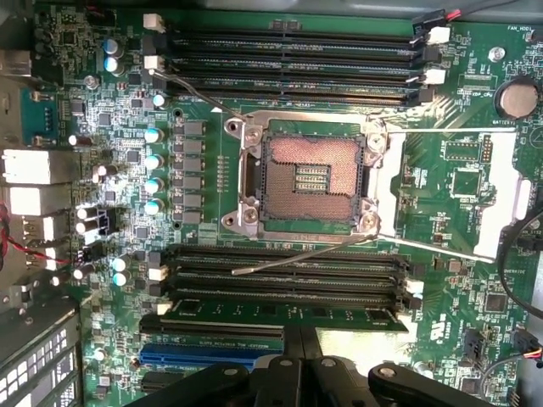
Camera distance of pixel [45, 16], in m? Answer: about 0.188 meters
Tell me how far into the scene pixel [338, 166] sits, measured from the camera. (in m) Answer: about 0.197 meters
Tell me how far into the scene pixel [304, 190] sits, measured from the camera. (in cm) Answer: about 20.0 centimeters
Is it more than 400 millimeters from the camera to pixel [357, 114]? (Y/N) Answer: N
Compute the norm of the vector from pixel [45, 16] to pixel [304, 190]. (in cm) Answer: about 17.9 centimeters
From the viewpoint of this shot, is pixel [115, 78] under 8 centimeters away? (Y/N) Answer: N
